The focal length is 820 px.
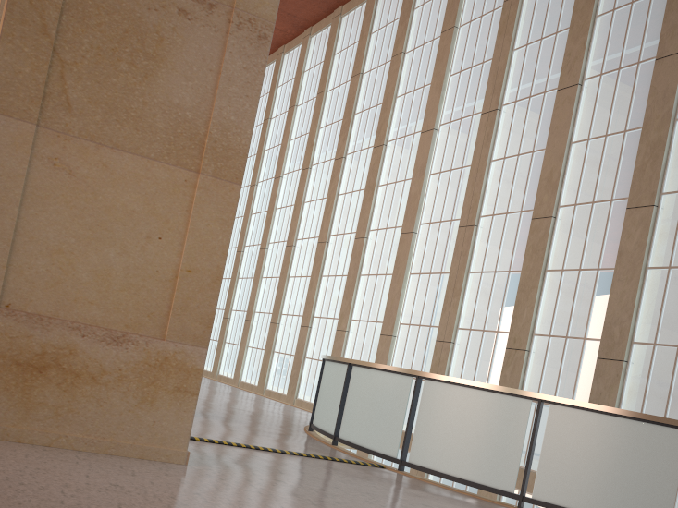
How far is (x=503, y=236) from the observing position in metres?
23.2

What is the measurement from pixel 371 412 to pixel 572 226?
28.5ft

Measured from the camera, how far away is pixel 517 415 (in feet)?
40.7

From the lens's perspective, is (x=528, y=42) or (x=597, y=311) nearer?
(x=597, y=311)

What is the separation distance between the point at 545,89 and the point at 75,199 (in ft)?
55.1

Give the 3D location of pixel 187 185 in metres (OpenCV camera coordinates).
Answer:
(-1.83, -0.82, 9.98)

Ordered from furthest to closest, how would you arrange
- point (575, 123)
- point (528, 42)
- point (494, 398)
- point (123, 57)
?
point (528, 42) > point (575, 123) > point (494, 398) > point (123, 57)

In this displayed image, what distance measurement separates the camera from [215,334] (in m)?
43.2

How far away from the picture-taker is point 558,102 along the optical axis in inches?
882

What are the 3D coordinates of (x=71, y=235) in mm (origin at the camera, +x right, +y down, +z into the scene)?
(-3051, -215, 9331)

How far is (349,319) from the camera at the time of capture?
2990 centimetres

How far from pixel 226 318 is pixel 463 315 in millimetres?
20252

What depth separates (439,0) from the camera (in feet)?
98.4

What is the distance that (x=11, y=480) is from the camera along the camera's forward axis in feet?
22.6

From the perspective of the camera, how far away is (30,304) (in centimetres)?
909

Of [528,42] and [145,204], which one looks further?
[528,42]

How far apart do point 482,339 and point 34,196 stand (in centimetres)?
1581

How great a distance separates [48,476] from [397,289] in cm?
2046

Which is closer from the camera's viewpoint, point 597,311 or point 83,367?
point 83,367

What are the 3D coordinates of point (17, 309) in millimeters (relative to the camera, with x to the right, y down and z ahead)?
(-3596, 620, 9024)

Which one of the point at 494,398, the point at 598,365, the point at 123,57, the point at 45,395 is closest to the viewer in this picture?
the point at 45,395

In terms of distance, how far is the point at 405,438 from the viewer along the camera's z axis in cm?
1379

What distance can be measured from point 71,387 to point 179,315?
1522mm
